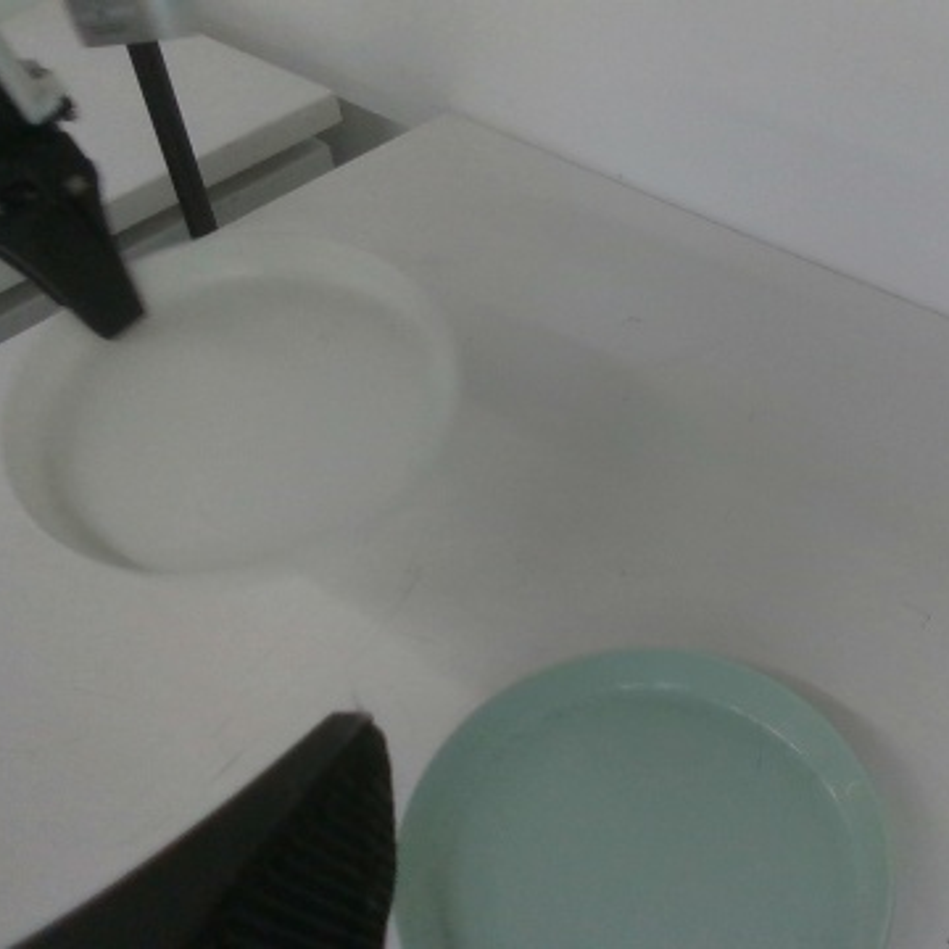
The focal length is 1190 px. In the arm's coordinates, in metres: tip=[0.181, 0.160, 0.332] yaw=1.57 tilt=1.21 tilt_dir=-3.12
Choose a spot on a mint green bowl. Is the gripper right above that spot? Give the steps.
Mint green bowl: at (639, 805)
Going straight down, the gripper lands: below the image
Gap right in the image ≈ -0.024 m
Gap up in the image ≈ 0.209 m
Image right, in the arm's axes = (cos(yaw), sin(yaw)) = (cos(1.57), sin(1.57)) = (0.001, 1.000)
Image up, in the arm's axes = (-sin(yaw), cos(yaw)) = (-1.000, 0.001)
Move = gap right * image right + gap up * image up = -0.024 * (0.001, 1.000) + 0.209 * (-1.000, 0.001) = (-0.209, -0.024) m
New position = tip + move = (0.181, 0.160) + (-0.209, -0.024) = (-0.028, 0.136) m
Distance to move = sqrt((-0.209)^2 + (-0.024)^2) = 0.210 m
Lined up (within 0.02 m)? 0.210 >= 0.02, so no
